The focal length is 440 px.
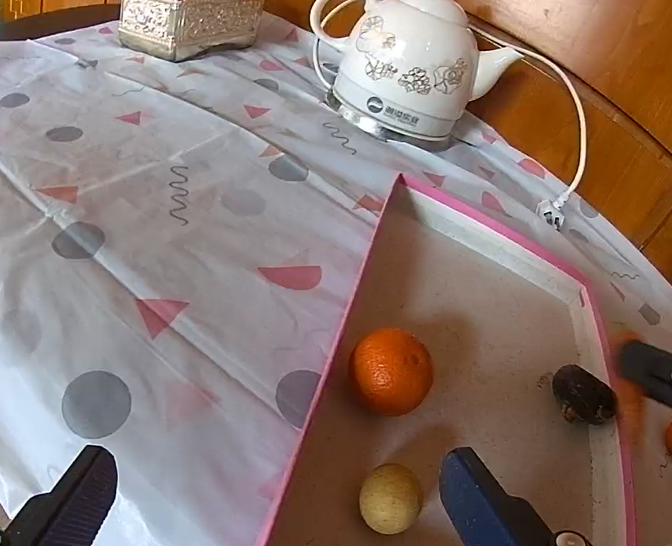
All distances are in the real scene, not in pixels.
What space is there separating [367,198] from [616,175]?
1.230ft

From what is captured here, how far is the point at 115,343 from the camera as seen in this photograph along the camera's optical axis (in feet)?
0.569

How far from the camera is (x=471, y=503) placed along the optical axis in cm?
8.9

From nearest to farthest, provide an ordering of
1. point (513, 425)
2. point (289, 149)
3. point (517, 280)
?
point (513, 425) → point (517, 280) → point (289, 149)

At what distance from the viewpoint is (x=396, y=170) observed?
38.5 cm

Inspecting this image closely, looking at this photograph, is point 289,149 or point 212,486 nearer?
point 212,486

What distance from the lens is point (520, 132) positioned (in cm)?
52.1

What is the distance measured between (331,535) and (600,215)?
0.515 metres

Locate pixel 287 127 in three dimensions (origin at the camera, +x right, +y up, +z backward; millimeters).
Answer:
(-42, 135, -384)

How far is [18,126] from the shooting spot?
275 millimetres

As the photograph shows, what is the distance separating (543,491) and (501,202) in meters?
0.269

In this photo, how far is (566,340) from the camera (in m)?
0.297

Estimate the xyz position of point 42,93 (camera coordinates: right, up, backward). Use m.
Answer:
(-0.276, 0.188, -0.327)

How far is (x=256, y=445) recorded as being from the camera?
0.538 feet

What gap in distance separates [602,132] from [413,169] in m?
0.285

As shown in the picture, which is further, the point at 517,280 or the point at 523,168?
the point at 523,168

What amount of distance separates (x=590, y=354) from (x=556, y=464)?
0.104 meters

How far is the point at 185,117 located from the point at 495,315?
0.296m

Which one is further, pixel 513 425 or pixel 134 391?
pixel 513 425

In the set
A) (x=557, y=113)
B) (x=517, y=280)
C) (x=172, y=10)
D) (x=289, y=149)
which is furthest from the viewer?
(x=557, y=113)

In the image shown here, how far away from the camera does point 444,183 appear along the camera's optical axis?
15.82 inches

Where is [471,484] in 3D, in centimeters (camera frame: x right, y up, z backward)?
(3.4, -4.9, -9.2)

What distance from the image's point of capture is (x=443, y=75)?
0.403 meters
